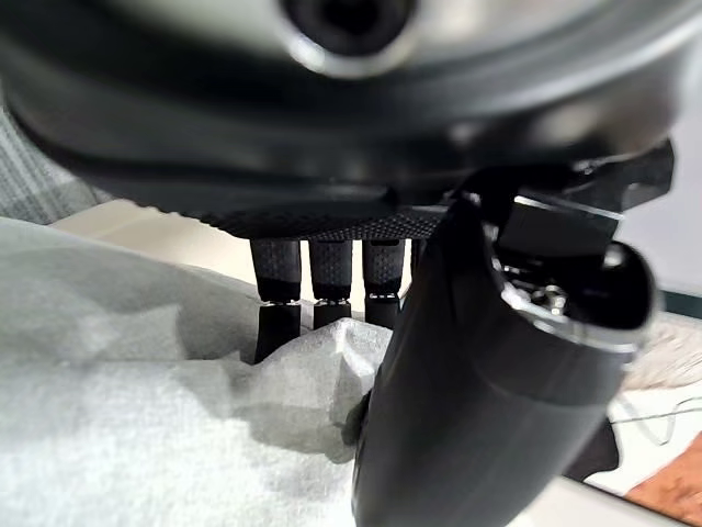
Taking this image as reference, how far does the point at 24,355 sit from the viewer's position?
86 millimetres

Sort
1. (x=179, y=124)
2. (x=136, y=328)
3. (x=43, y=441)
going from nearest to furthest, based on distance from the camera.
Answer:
1. (x=179, y=124)
2. (x=43, y=441)
3. (x=136, y=328)

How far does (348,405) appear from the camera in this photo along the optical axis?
0.089m

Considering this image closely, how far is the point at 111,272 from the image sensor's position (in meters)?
0.115

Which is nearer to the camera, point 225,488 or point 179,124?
point 179,124

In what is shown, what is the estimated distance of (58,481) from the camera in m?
0.073

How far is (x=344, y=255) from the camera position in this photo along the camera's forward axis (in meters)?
0.127

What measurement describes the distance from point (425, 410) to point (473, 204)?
39mm

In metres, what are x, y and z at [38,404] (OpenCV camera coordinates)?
(-0.079, 0.031, 0.079)

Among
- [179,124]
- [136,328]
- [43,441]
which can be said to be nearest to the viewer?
[179,124]

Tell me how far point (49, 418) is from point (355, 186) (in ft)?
0.296

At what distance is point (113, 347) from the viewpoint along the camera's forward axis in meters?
0.097

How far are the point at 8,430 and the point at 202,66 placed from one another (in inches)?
3.60

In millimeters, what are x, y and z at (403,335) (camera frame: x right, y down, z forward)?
(7, 12, 67)

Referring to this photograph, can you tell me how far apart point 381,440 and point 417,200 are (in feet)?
0.173

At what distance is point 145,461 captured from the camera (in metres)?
0.080

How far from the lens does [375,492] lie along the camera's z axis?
76 millimetres

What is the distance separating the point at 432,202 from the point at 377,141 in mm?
23

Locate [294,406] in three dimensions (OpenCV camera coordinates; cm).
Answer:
(-1.9, 3.5, 8.8)

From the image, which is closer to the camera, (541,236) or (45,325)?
(541,236)

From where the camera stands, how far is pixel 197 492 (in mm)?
82

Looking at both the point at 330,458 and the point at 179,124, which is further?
the point at 330,458

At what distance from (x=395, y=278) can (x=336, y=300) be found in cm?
2.6
